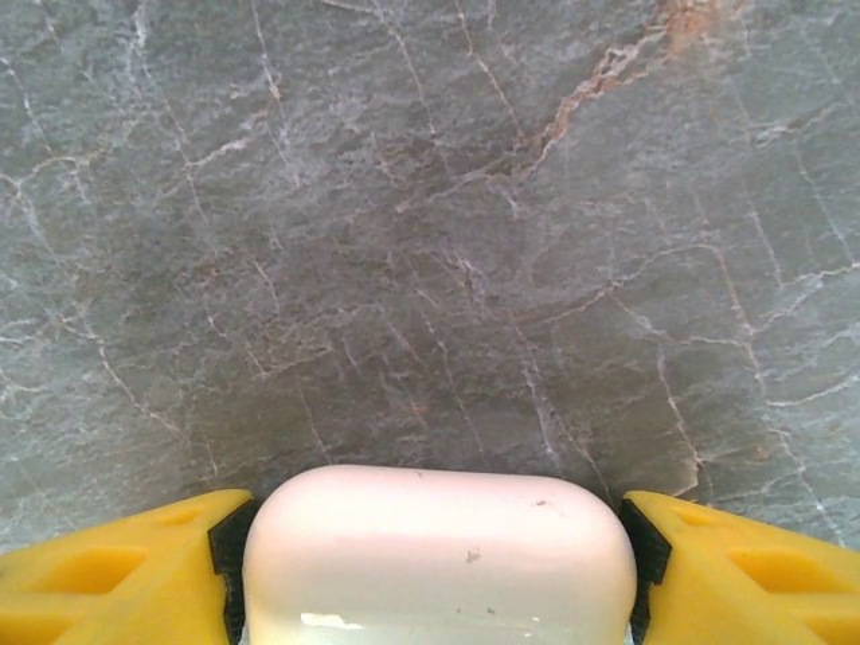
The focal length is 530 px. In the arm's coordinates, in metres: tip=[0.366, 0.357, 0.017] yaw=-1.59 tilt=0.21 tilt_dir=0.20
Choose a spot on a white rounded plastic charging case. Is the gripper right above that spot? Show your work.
White rounded plastic charging case: pixel (366, 554)
Going straight down, the gripper lands at: (437, 515)
Offset right in the image ~ -0.010 m
Offset up in the image ~ 0.004 m
Image right, in the arm's axes = (cos(yaw), sin(yaw)) = (cos(-1.59), sin(-1.59)) = (-0.019, -1.000)
Image up, in the arm's axes = (-sin(yaw), cos(yaw)) = (1.000, -0.019)
Move = offset right * image right + offset up * image up = -0.010 * (-0.019, -1.000) + 0.004 * (1.000, -0.019) = (0.004, 0.010) m
Goal = tip + move = (0.366, 0.357) + (0.004, 0.010) = (0.370, 0.367) m
Length of the move = sqrt(0.004**2 + 0.010**2) = 0.011 m
Lined up (within 0.02 m)? 0.011 < 0.02, so yes
